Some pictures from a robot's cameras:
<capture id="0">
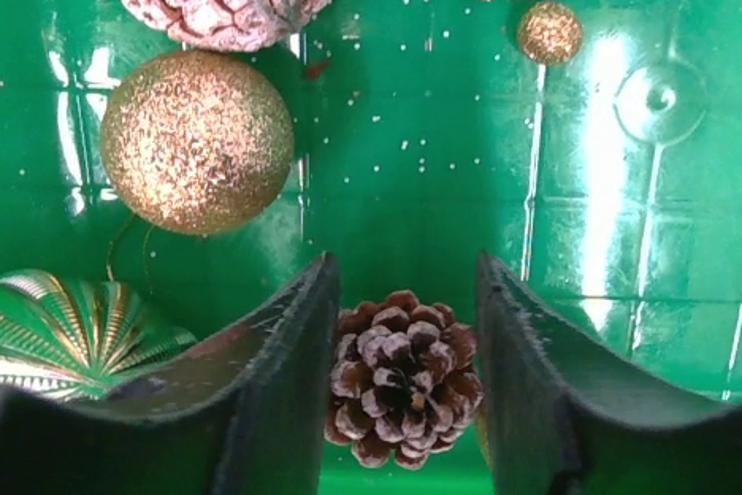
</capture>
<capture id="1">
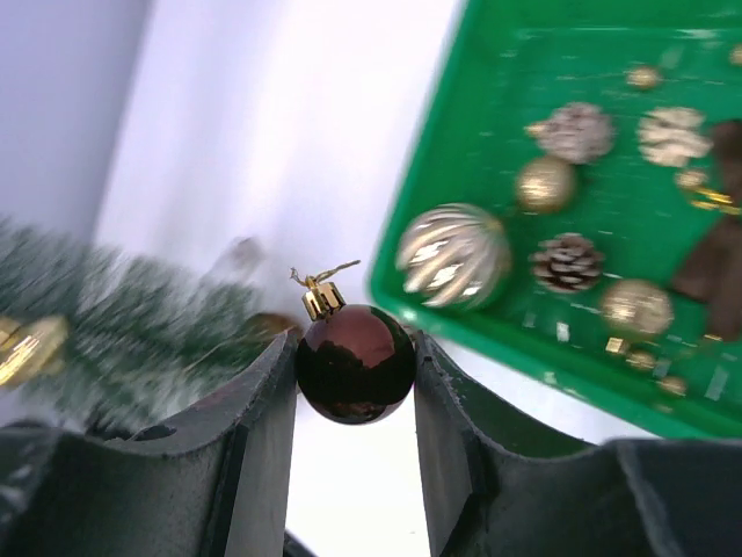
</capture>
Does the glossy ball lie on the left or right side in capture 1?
right
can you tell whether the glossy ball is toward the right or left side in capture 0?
right
